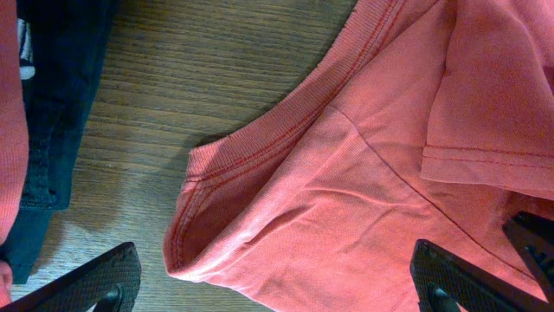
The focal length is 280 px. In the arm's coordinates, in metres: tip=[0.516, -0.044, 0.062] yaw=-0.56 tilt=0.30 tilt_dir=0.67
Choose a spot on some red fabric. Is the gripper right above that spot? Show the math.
Red fabric: pixel (14, 139)
Where the gripper would land: (265, 201)
Offset right in the picture: about -0.092 m
Offset up in the picture: about 0.038 m
Picture right, in the arm's axes = (cos(yaw), sin(yaw)) = (cos(-0.56), sin(-0.56)) = (0.847, -0.531)
Picture up, in the arm's axes = (-sin(yaw), cos(yaw)) = (0.531, 0.847)
Move = offset right * picture right + offset up * picture up = -0.092 * (0.847, -0.531) + 0.038 * (0.531, 0.847) = (-0.058, 0.081) m
New position = tip + move = (0.516, -0.044) + (-0.058, 0.081) = (0.458, 0.037) m
Distance to move = sqrt((-0.058)^2 + 0.081^2) = 0.100 m
Lined up (within 0.02 m)? 0.100 >= 0.02, so no
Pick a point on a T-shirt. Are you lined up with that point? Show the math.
T-shirt: pixel (396, 156)
Where the gripper would land: (265, 201)
Offset right in the picture: about 0.078 m
Offset up in the picture: about 0.022 m
Picture right, in the arm's axes = (cos(yaw), sin(yaw)) = (cos(-0.56), sin(-0.56)) = (0.847, -0.531)
Picture up, in the arm's axes = (-sin(yaw), cos(yaw)) = (0.531, 0.847)
Move = offset right * picture right + offset up * picture up = 0.078 * (0.847, -0.531) + 0.022 * (0.531, 0.847) = (0.078, -0.023) m
New position = tip + move = (0.516, -0.044) + (0.078, -0.023) = (0.594, -0.067) m
Distance to move = sqrt(0.078^2 + (-0.023)^2) = 0.081 m
Lined up (within 0.02 m)? 0.081 >= 0.02, so no
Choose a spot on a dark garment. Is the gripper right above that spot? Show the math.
Dark garment: pixel (70, 22)
Where the gripper would land: (265, 201)
Offset right in the picture: about -0.078 m
Offset up in the picture: about 0.083 m
Picture right, in the arm's axes = (cos(yaw), sin(yaw)) = (cos(-0.56), sin(-0.56)) = (0.847, -0.531)
Picture up, in the arm's axes = (-sin(yaw), cos(yaw)) = (0.531, 0.847)
Move = offset right * picture right + offset up * picture up = -0.078 * (0.847, -0.531) + 0.083 * (0.531, 0.847) = (-0.022, 0.112) m
New position = tip + move = (0.516, -0.044) + (-0.022, 0.112) = (0.494, 0.068) m
Distance to move = sqrt((-0.022)^2 + 0.112^2) = 0.114 m
Lined up (within 0.02 m)? 0.114 >= 0.02, so no
